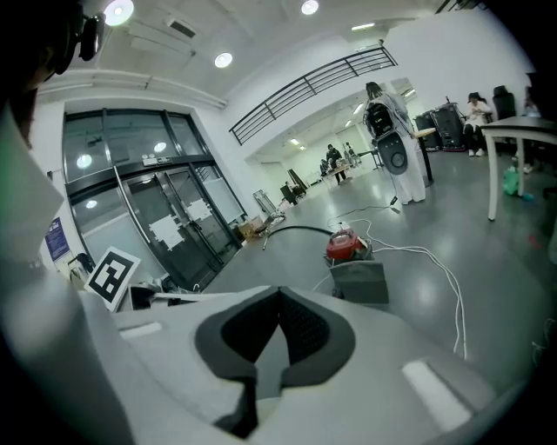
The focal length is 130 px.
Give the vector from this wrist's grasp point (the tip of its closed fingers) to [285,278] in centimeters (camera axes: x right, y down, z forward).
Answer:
(7.7, 57.9, 128.2)

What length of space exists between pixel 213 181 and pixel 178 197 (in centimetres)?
124.2

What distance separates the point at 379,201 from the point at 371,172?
239.3 centimetres

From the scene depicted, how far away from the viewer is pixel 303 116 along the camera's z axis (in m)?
3.383

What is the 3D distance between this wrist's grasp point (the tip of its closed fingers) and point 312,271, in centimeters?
128.7

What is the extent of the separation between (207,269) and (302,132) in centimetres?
562.3

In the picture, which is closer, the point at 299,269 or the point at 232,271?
the point at 299,269

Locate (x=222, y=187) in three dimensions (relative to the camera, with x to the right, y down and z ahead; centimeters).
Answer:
(-160.1, -97.8, 350.7)

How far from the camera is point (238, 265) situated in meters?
2.366

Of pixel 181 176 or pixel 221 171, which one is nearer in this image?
pixel 181 176

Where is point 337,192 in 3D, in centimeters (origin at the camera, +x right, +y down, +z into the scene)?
(159.8, -79.8, 337.7)

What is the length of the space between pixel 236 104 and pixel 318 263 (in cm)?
552.7

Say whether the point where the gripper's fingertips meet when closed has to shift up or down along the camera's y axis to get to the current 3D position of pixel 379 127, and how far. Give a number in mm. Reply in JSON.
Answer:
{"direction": "up", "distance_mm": 1084}

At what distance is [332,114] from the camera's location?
385.0cm

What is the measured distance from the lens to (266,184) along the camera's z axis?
16.667ft

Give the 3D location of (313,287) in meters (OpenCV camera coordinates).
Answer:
(0.307, 0.577, 1.064)

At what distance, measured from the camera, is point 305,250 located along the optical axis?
1682mm

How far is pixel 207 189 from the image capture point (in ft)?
10.053

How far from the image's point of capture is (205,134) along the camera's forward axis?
317.3 cm

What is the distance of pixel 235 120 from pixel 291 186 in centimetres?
361.6

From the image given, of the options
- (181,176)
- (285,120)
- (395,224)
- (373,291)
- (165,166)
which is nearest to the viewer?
(373,291)

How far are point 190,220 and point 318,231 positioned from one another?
2419 millimetres

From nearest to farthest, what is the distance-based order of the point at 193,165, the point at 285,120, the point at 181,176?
the point at 181,176
the point at 193,165
the point at 285,120

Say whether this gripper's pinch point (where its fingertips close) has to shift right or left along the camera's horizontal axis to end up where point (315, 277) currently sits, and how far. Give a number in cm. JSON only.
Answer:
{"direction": "right", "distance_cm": 35.3}

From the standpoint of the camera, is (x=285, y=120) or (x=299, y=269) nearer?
(x=299, y=269)

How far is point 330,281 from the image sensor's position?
3.370ft

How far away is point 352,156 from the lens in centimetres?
652.1
